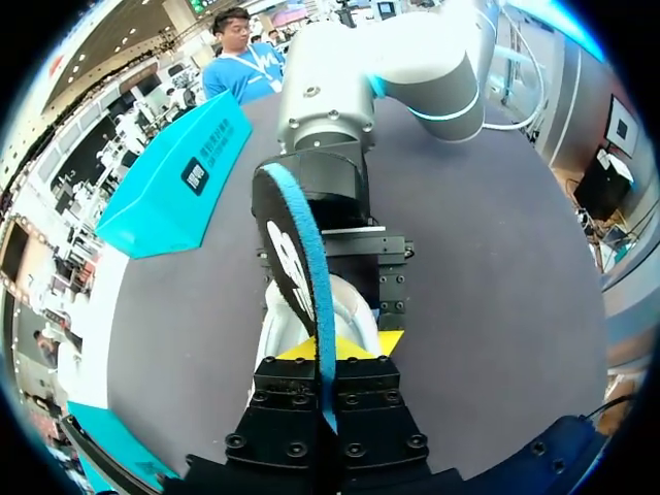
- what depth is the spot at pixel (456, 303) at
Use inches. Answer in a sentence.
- In this image, the depth of the spot at pixel (456, 303) is roughly 7.5 in.
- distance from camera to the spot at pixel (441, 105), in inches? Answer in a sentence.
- The range from the camera to the spot at pixel (441, 105) is 6.3 in.
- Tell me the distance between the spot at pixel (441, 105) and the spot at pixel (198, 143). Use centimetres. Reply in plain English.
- Straight-line distance, the spot at pixel (441, 105) to the spot at pixel (198, 143): 38.2 cm.
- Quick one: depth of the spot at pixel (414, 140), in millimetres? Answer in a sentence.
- The estimated depth of the spot at pixel (414, 140) from the camera is 315 mm.
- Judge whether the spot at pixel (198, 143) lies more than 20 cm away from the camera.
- Yes
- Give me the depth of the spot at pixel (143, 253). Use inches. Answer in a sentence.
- The distance between the lens and the spot at pixel (143, 253) is 13.9 in.
